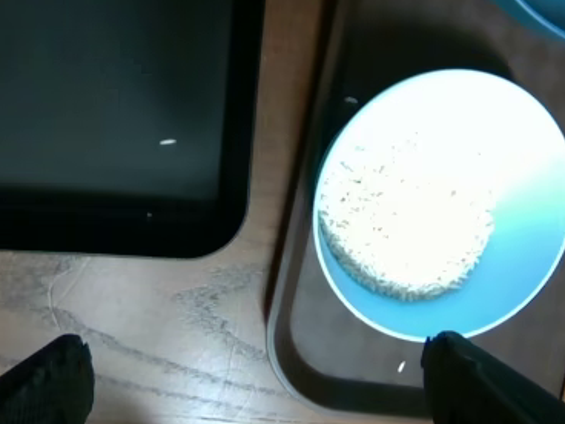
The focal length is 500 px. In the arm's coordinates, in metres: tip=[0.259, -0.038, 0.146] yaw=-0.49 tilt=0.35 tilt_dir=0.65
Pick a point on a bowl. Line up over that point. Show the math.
Bowl: at (473, 106)
Spot straight below the gripper: (204, 209)
Gap right in the picture: about 0.119 m
Gap up in the picture: about 0.051 m
Picture right, in the arm's axes = (cos(yaw), sin(yaw)) = (cos(-0.49), sin(-0.49)) = (0.882, -0.471)
Picture up, in the arm's axes = (-sin(yaw), cos(yaw)) = (0.471, 0.882)
Move = gap right * picture right + gap up * picture up = 0.119 * (0.882, -0.471) + 0.051 * (0.471, 0.882) = (0.129, -0.011) m
New position = tip + move = (0.259, -0.038) + (0.129, -0.011) = (0.388, -0.049) m
Length of the move = sqrt(0.129^2 + (-0.011)^2) = 0.129 m
Lined up to begin with (within 0.02 m)? 0.129 >= 0.02, so no
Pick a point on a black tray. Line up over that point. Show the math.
Black tray: at (419, 23)
Spot straight below the gripper: (204, 209)
Gap right in the picture: about 0.106 m
Gap up in the picture: about 0.092 m
Picture right, in the arm's axes = (cos(yaw), sin(yaw)) = (cos(-0.49), sin(-0.49)) = (0.882, -0.471)
Picture up, in the arm's axes = (-sin(yaw), cos(yaw)) = (0.471, 0.882)
Move = gap right * picture right + gap up * picture up = 0.106 * (0.882, -0.471) + 0.092 * (0.471, 0.882) = (0.137, 0.031) m
New position = tip + move = (0.259, -0.038) + (0.137, 0.031) = (0.396, -0.007) m
Length of the move = sqrt(0.137^2 + 0.031^2) = 0.140 m
Lined up to begin with (within 0.02 m)? 0.140 >= 0.02, so no
